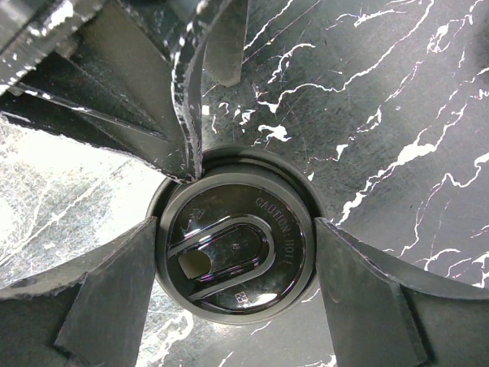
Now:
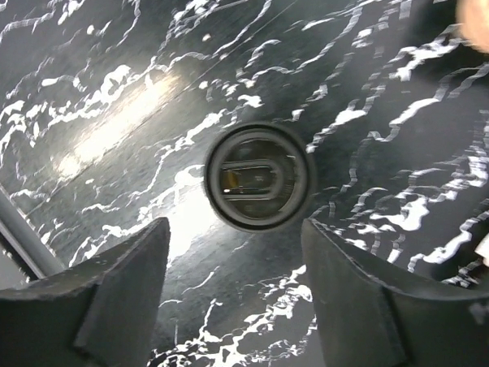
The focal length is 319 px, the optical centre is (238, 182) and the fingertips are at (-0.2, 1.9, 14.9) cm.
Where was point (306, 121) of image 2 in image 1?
[357, 159]
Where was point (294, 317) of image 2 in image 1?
out of view
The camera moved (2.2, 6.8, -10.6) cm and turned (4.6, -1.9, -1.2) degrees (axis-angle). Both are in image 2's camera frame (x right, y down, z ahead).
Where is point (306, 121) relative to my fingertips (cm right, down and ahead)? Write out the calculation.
Match in image 1: (357, 159)
Lens distortion: small
With the camera's turn undone = (357, 159) rotated by (-4.6, 1.9, 1.2) degrees = (369, 187)
Parallax in y = 187 - 121 = 66 px
Pixels from centre = 187 - 182 = 5 px
Depth = (focal length * move down - pixels from centre * move ahead) / parallax = (319 * 6.8 - 5 * (-10.6)) / 66 = (2169.2 - (-53)) / 66 = 2222.2 / 66 = 33.7 cm
Right of the camera = (x - centre x) * depth / focal length = (306 - 238) * 33.7 / 319 = 7.2 cm
Down from the camera = (y - centre y) * depth / focal length = (121 - 182) * 33.7 / 319 = -6.4 cm
From the fingertips = (right, down, depth) - fingertips = (7.2, -6.4, 33.7) - (-0.2, 1.9, 14.9) = (7.4, -8.3, 18.8) cm
Between the fingers? no
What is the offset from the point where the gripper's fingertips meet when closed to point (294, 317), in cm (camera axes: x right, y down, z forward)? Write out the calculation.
Match in image 1: out of view, so can't triangulate
Depth: about 35.6 cm
Right of the camera = (x - centre x) * depth / focal length = (294 - 238) * 35.6 / 319 = 6.2 cm
Down from the camera = (y - centre y) * depth / focal length = (317 - 182) * 35.6 / 319 = 15.1 cm
From the fingertips = (right, down, depth) - fingertips = (6.2, 15.1, 35.6) - (-0.2, 1.9, 14.9) = (6.4, 13.2, 20.7) cm
Between the fingers? no
